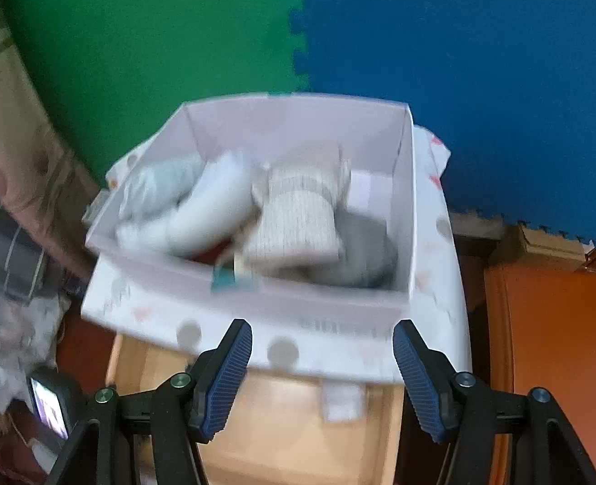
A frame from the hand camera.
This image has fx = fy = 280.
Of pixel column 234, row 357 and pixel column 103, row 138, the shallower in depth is pixel column 234, row 357.
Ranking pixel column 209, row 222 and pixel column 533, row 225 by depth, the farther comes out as pixel column 533, row 225.
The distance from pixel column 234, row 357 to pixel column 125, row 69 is 0.507 m.
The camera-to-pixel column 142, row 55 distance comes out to 0.329 m.
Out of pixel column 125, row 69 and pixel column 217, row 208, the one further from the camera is pixel column 125, row 69.
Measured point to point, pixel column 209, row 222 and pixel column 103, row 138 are 0.506 m apart.
